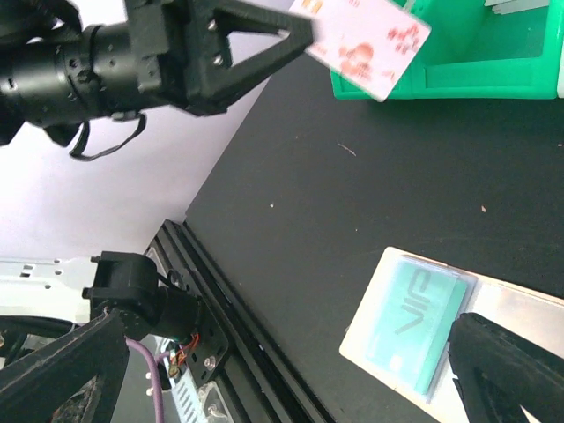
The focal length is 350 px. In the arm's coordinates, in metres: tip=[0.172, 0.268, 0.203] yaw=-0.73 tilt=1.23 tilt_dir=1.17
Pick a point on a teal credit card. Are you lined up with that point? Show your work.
Teal credit card: pixel (424, 299)
Spot straight below the gripper: (504, 409)
Gap right in the image ~ -0.028 m
Gap up in the image ~ 0.077 m
Image right, in the arm's axes = (cos(yaw), sin(yaw)) = (cos(-0.73), sin(-0.73)) = (0.745, -0.667)
Image up, in the arm's axes = (-sin(yaw), cos(yaw)) = (0.667, 0.745)
Move = gap right * image right + gap up * image up = -0.028 * (0.745, -0.667) + 0.077 * (0.667, 0.745) = (0.030, 0.076) m
New position = tip + move = (0.172, 0.268) + (0.030, 0.076) = (0.202, 0.344) m
Distance to move = sqrt(0.030**2 + 0.076**2) = 0.082 m
Lined up (within 0.02 m)? 0.082 >= 0.02, so no
